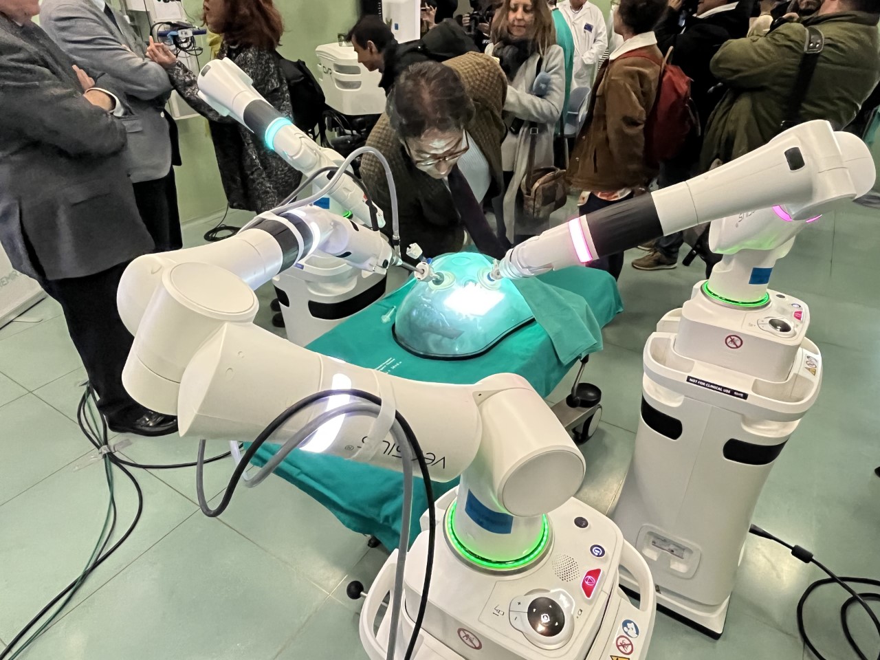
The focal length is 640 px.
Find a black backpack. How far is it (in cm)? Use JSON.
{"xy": [304, 95], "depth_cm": 320.3}
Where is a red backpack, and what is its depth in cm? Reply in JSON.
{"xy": [668, 111], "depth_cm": 263.7}
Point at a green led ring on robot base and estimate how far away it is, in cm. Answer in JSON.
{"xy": [489, 562], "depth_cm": 120.5}
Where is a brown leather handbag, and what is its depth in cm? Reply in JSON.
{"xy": [540, 192], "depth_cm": 288.6}
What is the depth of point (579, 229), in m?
1.386
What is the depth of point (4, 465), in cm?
240.3
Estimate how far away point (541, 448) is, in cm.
106.3
